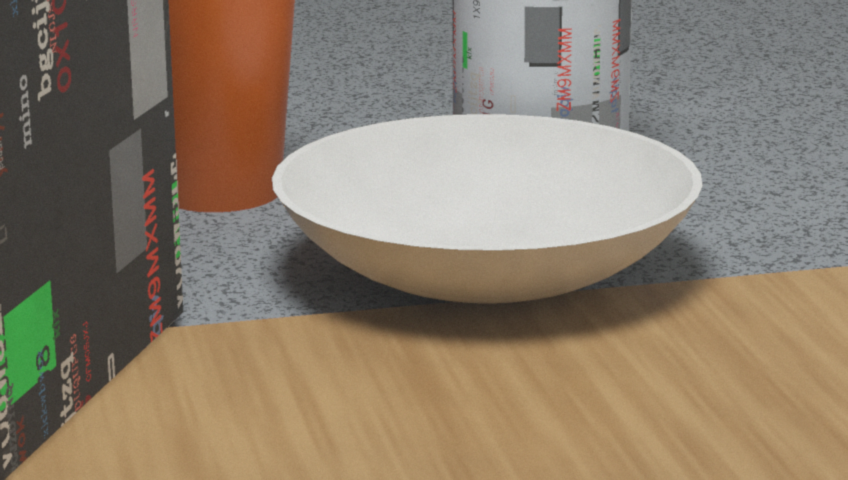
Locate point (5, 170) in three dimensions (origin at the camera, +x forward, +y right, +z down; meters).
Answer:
(0.572, -0.111, -0.018)

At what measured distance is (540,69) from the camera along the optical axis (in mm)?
798

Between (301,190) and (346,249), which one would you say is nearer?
(346,249)

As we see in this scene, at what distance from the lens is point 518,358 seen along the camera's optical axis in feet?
2.189

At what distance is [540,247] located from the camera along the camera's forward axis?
2.178ft

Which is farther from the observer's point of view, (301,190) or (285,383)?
(301,190)

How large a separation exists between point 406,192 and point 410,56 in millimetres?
243

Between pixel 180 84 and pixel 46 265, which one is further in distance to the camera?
pixel 180 84

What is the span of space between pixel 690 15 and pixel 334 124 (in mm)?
252

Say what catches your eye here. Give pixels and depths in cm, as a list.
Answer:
- bowl [487,203]: 78.2 cm

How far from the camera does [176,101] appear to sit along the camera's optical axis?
0.789 metres

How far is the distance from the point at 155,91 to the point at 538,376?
147 millimetres

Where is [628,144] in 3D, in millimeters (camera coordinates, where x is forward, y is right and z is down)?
(772, 73, -34)

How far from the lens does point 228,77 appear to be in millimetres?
783

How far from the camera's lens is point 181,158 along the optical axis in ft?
2.621

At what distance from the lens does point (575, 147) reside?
785 mm

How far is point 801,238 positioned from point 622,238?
0.404 feet

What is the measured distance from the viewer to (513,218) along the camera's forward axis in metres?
0.776
